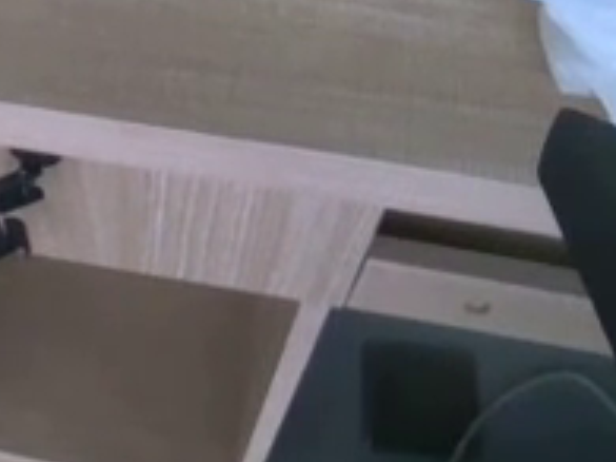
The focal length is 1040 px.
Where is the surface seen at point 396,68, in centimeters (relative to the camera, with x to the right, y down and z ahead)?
(3.2, -6.4, 42.0)

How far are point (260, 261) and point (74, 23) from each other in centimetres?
15.5

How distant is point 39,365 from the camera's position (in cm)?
95.6

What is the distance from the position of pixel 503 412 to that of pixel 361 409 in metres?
0.148

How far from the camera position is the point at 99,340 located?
98.0cm

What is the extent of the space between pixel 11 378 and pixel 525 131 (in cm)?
66.3

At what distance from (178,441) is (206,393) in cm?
5.4

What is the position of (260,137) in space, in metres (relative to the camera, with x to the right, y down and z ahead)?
(-0.019, -0.035, 0.393)

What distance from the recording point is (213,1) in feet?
1.379

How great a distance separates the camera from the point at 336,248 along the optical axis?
0.484 m

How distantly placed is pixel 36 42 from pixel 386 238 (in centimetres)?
19.4

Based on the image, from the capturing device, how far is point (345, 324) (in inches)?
46.42

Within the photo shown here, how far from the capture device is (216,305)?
1.017 metres

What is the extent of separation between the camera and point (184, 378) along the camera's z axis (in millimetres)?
979

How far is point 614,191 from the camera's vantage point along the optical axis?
0.407 ft

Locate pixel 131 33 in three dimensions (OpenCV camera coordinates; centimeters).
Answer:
(-7.1, -7.9, 40.5)

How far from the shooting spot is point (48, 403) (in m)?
0.942
